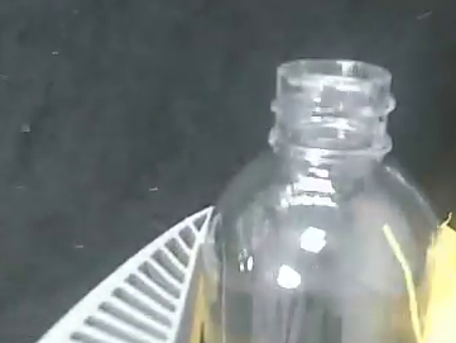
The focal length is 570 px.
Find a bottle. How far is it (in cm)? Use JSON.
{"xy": [308, 306], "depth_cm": 9.8}
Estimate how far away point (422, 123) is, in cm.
17.6
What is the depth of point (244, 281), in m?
0.10
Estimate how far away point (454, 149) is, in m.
0.18
